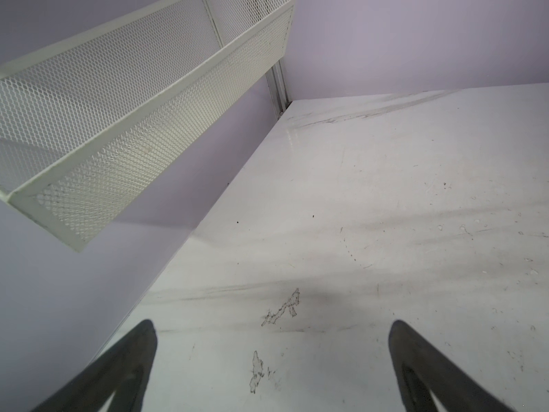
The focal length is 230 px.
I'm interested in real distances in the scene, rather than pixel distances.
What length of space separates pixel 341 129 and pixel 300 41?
0.697ft

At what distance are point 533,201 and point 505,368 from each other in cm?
15.9

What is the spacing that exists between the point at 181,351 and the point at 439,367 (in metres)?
0.233

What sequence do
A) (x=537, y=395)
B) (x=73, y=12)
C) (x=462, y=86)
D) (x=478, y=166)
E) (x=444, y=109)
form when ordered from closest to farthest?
(x=537, y=395) → (x=73, y=12) → (x=478, y=166) → (x=444, y=109) → (x=462, y=86)

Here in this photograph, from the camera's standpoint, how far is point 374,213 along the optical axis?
27.0cm

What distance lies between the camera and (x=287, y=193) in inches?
13.24

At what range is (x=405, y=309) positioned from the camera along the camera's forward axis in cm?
19.8

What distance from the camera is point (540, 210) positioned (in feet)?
0.716

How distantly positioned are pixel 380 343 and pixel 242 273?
0.151 metres

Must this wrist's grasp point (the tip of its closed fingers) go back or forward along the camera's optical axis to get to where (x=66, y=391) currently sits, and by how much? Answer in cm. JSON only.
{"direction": "back", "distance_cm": 3.5}

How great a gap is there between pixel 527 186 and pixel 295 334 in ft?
0.903

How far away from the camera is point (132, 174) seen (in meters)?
0.168

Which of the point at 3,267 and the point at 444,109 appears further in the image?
the point at 444,109

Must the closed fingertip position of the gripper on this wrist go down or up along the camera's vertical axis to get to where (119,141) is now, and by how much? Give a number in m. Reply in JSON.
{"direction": "up", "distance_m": 0.086}

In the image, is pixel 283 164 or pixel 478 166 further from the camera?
pixel 283 164

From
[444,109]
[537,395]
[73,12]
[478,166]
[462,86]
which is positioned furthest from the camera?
[462,86]

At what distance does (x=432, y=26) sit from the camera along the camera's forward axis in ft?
1.194

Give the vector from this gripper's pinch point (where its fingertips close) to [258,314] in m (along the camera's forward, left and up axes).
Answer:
(0.138, 0.017, -0.052)

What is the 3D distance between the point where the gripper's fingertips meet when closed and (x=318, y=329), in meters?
0.131

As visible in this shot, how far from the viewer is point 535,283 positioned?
18.4 centimetres

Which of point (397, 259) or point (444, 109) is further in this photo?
point (444, 109)

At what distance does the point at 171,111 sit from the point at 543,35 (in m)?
0.500

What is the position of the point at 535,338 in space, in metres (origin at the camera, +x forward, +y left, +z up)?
(0.164, -0.184, -0.087)

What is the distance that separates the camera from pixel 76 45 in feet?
0.708

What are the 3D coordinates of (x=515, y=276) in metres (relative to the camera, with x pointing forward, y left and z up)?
(0.190, -0.198, -0.054)

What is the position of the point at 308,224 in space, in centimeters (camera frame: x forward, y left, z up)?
(28.9, -4.2, -2.1)

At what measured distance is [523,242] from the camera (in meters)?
0.205
